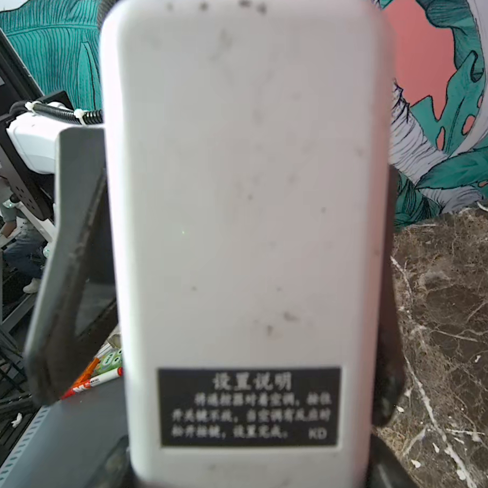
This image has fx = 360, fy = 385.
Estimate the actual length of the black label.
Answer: 36 mm
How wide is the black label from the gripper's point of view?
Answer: 16 mm
